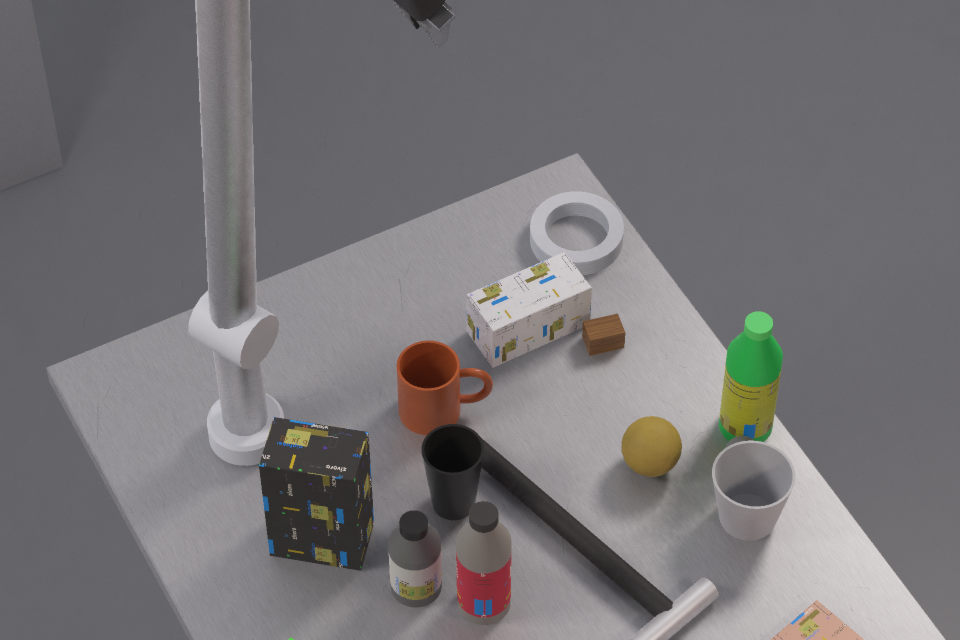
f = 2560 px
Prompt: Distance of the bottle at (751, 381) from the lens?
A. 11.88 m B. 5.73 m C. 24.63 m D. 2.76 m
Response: D. 2.76 m

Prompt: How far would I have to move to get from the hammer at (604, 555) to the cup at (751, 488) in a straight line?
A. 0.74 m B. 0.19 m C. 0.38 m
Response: B. 0.19 m

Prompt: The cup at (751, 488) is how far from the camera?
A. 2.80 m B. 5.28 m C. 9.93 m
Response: A. 2.80 m

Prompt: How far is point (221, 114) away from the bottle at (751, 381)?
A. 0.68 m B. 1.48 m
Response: A. 0.68 m

